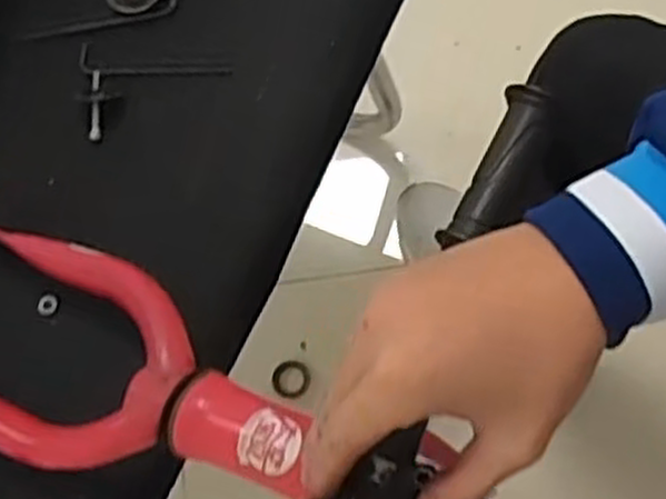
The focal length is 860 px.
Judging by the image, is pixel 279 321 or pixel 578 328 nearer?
pixel 578 328

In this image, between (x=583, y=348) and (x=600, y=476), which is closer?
(x=583, y=348)

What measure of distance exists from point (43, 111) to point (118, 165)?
0.071 metres

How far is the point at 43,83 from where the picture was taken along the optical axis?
24.05 inches

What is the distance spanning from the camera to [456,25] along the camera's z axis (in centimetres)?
111.0

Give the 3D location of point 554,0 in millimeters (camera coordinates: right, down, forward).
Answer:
(291, -327, 1113)

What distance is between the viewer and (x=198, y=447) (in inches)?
17.68

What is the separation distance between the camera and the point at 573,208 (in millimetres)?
323

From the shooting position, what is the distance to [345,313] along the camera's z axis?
3.298ft

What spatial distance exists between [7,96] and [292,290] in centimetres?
48.0

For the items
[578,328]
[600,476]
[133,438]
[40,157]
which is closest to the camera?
[578,328]

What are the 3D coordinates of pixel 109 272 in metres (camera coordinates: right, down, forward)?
(-0.130, 0.014, 0.513)

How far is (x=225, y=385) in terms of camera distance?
456 millimetres

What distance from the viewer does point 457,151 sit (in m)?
1.073

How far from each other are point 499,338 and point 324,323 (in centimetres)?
71.3

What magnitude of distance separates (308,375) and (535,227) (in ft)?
2.256

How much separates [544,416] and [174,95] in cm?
37.8

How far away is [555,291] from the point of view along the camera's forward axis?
302mm

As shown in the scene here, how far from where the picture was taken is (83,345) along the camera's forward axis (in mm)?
543

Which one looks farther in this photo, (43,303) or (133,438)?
(43,303)

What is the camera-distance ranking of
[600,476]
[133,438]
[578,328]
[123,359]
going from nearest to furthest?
1. [578,328]
2. [133,438]
3. [123,359]
4. [600,476]

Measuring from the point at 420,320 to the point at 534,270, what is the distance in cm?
4.5

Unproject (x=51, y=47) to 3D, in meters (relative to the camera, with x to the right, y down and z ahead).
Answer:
(-0.197, -0.142, 0.617)
